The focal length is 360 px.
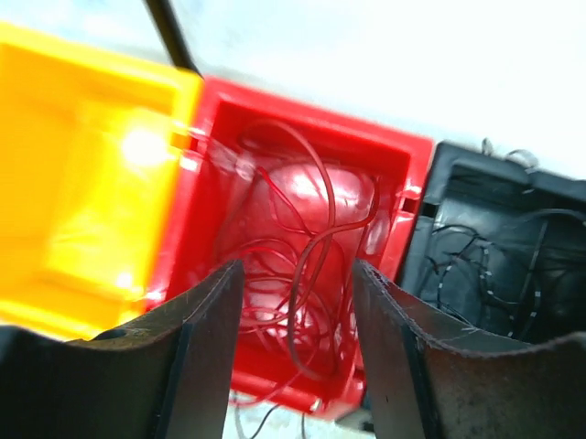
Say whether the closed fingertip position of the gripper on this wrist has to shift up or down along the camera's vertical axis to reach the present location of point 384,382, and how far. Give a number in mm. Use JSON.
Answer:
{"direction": "down", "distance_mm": 22}

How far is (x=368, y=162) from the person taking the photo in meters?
0.222

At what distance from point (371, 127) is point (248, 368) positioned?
0.163 m

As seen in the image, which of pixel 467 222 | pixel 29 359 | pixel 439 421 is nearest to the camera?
pixel 29 359

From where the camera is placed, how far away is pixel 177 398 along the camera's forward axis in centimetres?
6.7

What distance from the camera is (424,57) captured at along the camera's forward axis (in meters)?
0.252

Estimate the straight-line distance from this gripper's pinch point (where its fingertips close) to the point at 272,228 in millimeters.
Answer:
111

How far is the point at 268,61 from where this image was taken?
0.257 meters

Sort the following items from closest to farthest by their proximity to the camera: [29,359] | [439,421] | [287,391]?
[29,359] → [439,421] → [287,391]

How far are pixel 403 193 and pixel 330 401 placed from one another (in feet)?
0.398

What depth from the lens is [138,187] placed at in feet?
0.857

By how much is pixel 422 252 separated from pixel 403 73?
14.3cm

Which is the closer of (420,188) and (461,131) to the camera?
(420,188)

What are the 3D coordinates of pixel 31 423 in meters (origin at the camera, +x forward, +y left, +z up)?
(0.036, 0.027, -0.020)

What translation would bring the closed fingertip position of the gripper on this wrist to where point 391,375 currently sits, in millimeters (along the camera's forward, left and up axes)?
(-67, -22, -17)

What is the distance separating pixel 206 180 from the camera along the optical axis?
196 millimetres

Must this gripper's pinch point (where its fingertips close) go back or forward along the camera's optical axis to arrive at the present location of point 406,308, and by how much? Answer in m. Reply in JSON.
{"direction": "back", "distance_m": 0.058}

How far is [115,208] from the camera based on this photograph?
0.263 m

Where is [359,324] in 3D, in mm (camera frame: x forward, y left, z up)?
(124, -20, -34)

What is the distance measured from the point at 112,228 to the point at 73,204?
0.110ft

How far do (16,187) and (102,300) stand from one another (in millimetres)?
91

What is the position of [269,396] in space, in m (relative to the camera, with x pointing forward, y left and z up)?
(0.216, 0.018, -0.104)

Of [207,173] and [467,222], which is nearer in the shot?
[207,173]

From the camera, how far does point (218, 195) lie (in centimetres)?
22.4

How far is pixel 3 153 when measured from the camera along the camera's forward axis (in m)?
0.205

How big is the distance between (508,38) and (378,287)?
0.787 ft
